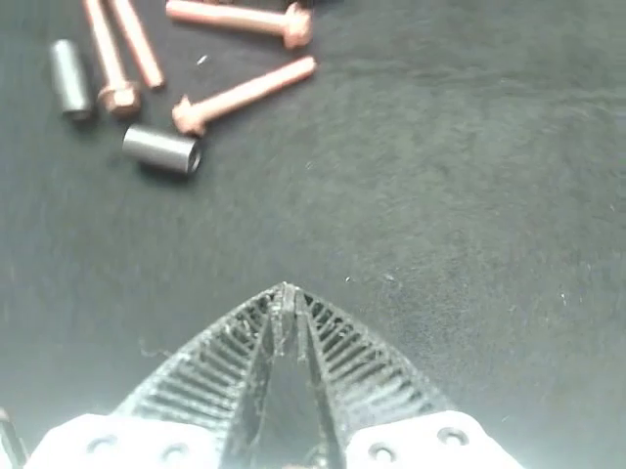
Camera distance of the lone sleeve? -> 0.224 m
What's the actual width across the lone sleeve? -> 0.018 m
